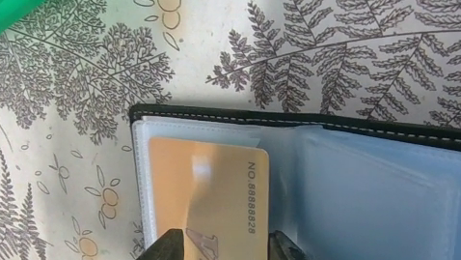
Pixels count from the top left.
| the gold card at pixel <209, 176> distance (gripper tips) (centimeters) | 2.4 |
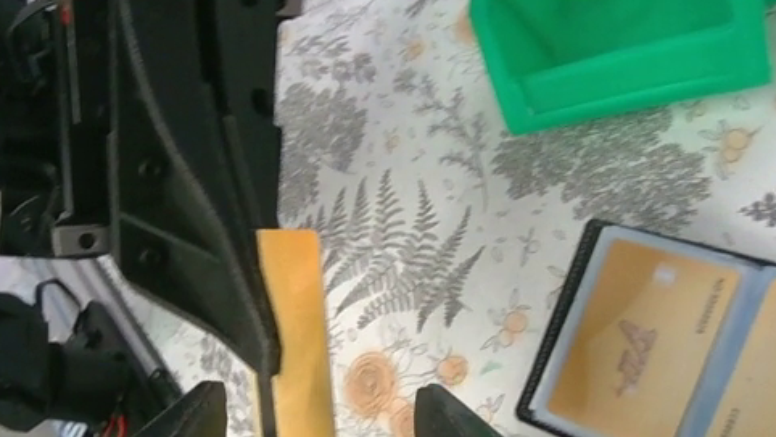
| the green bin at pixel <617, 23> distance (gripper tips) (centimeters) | 31.9 |
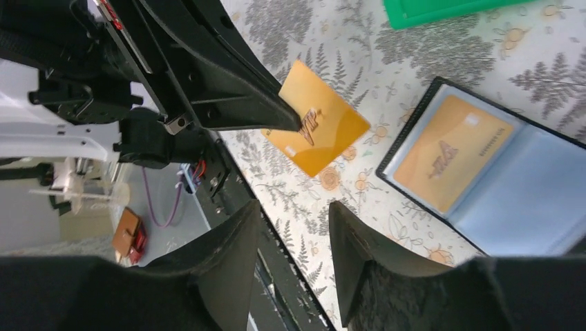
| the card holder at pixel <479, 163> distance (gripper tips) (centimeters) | 17.0 |
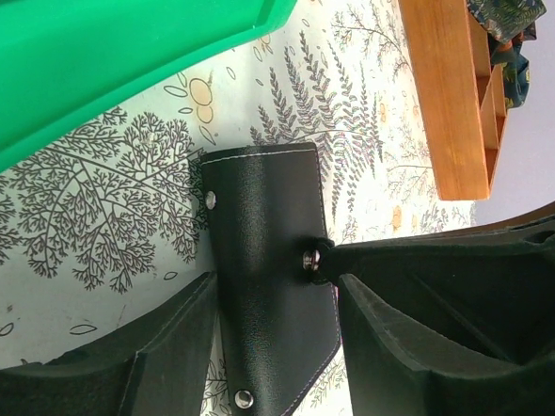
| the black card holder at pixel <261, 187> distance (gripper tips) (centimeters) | 3.5 |
